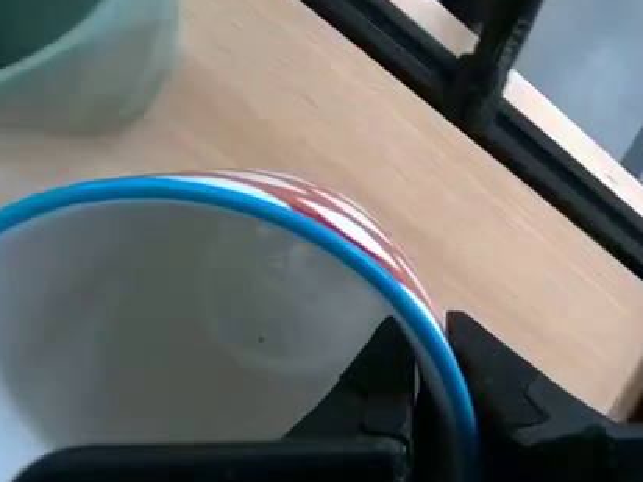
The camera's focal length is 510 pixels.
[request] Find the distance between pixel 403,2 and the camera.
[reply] 234 millimetres from the camera.
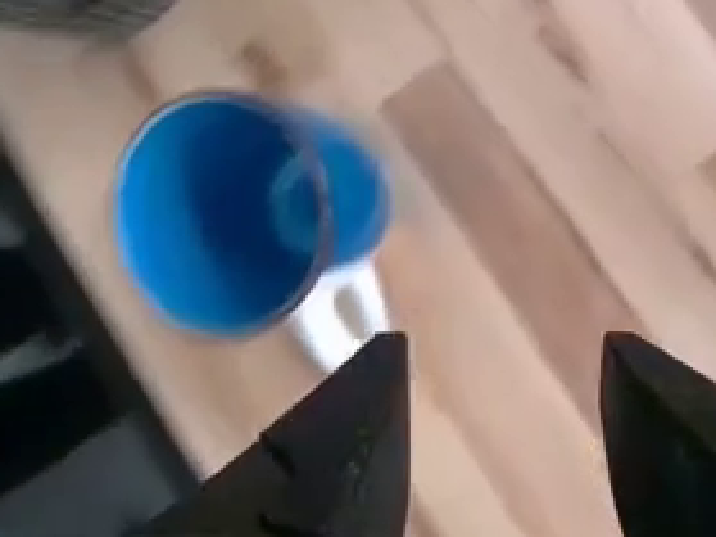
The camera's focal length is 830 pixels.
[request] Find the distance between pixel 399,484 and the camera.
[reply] 88 millimetres from the camera.
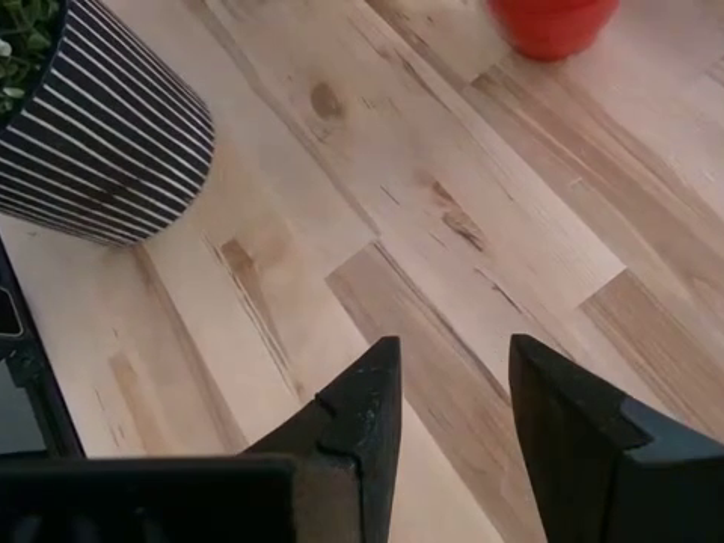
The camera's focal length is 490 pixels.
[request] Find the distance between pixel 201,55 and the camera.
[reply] 377 millimetres from the camera.
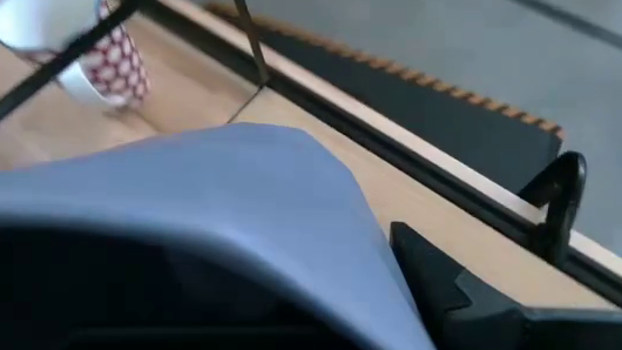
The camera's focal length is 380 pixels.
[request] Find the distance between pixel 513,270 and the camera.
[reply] 255 millimetres from the camera.
